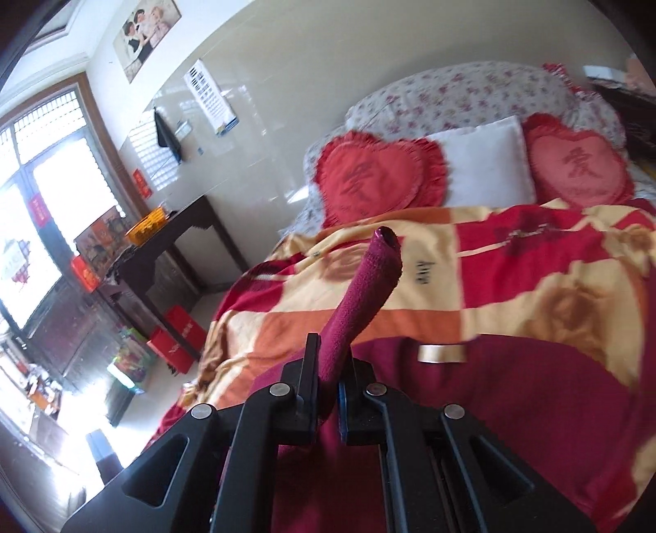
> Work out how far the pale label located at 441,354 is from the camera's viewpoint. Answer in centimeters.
23.1
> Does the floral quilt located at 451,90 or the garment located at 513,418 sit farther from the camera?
floral quilt
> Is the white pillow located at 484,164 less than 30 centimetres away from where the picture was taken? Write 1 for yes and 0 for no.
0
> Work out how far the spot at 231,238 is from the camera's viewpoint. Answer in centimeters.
177.9
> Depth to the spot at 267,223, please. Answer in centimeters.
158.5
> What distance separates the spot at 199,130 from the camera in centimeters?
123.4
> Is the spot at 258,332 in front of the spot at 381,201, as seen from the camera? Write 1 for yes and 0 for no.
1
